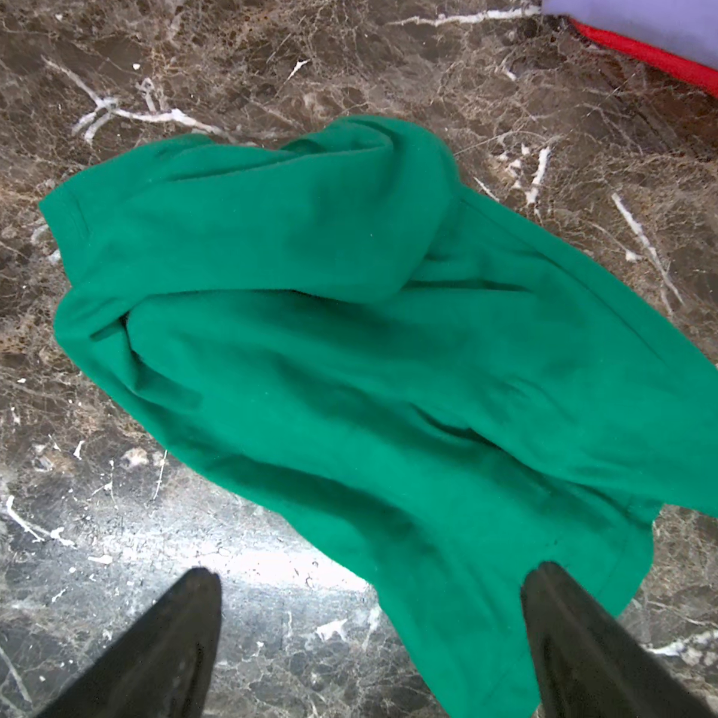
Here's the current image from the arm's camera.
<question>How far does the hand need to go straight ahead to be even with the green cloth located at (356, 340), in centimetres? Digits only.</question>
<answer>15.0</answer>
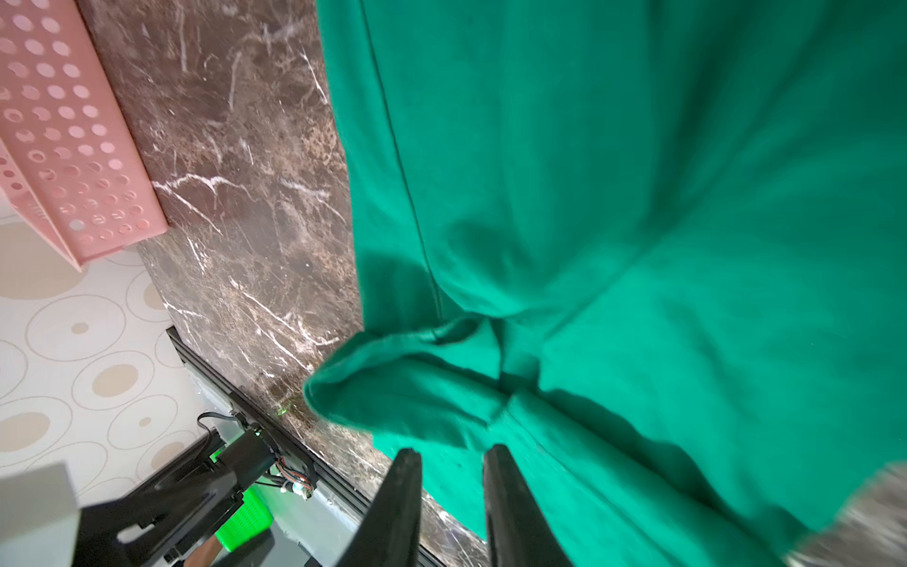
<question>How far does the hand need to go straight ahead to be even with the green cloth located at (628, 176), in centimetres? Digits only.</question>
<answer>4.1</answer>
